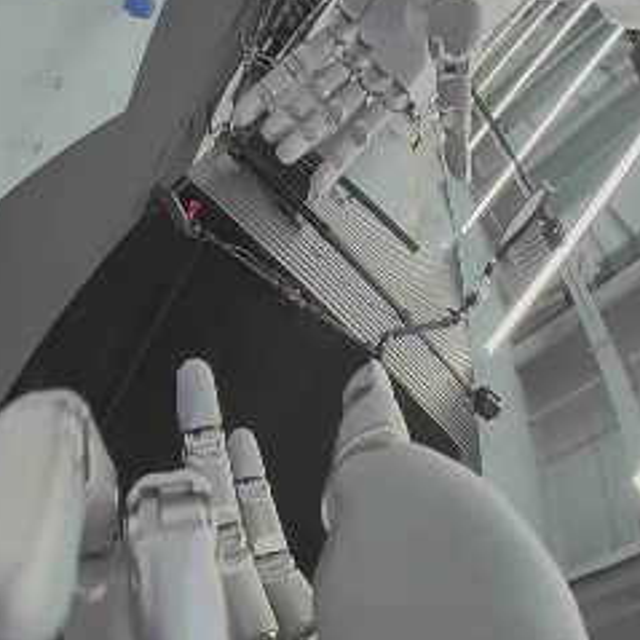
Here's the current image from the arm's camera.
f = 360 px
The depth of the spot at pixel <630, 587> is 126 cm.
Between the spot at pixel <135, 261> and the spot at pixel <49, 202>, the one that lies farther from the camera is the spot at pixel <135, 261>.
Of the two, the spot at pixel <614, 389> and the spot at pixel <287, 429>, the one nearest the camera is the spot at pixel <287, 429>.
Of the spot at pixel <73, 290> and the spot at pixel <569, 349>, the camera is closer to the spot at pixel <73, 290>.
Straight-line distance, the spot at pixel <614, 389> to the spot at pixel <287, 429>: 231 cm.
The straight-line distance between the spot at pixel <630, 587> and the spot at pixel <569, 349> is 191 cm.
